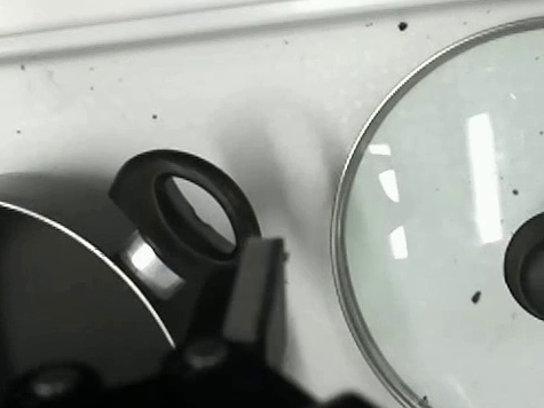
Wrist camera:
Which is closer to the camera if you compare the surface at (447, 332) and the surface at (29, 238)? The surface at (447, 332)
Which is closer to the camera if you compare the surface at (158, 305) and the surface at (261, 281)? The surface at (261, 281)
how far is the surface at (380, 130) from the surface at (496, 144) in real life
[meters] 0.063 m
